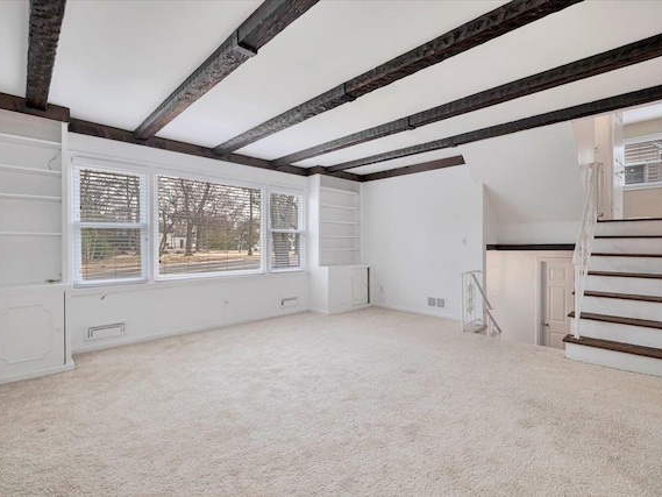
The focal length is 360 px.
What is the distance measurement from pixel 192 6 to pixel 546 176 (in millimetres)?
4358

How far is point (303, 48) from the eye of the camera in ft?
7.99

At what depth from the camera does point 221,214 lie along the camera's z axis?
5.07 metres

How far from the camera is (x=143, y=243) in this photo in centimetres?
437

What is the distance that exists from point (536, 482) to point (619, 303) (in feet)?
8.80

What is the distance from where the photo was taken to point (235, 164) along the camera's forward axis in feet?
17.1

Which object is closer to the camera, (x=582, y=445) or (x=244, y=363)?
(x=582, y=445)

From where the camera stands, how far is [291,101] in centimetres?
334

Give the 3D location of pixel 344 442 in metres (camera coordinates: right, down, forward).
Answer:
(0.08, 1.14, 2.09)

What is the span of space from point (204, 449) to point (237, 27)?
252 centimetres

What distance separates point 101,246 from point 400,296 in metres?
4.39

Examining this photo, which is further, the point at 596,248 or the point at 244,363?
the point at 596,248

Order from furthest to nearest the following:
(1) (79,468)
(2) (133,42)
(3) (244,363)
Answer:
1. (3) (244,363)
2. (2) (133,42)
3. (1) (79,468)

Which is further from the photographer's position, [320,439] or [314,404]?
[314,404]

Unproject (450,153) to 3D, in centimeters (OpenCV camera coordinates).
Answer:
(176, -140, 517)

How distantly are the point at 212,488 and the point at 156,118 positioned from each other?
331cm

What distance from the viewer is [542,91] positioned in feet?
9.74

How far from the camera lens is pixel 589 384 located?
9.25 ft

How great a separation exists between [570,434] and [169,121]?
165 inches

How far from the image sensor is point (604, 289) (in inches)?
147

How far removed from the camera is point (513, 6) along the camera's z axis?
6.19 feet

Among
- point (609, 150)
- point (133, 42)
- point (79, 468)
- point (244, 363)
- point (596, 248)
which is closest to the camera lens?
point (79, 468)

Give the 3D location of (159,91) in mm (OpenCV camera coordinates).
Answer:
(-1504, -1384, 3178)
